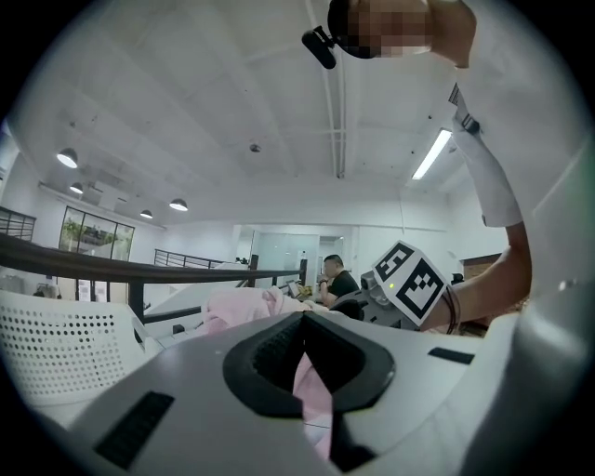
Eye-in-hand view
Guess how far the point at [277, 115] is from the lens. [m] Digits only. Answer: 2.01
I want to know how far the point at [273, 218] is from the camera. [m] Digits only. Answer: 3.49
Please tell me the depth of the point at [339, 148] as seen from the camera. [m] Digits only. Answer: 2.44
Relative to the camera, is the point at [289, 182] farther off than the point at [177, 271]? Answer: Yes
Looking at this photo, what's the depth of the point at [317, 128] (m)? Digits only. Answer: 2.20
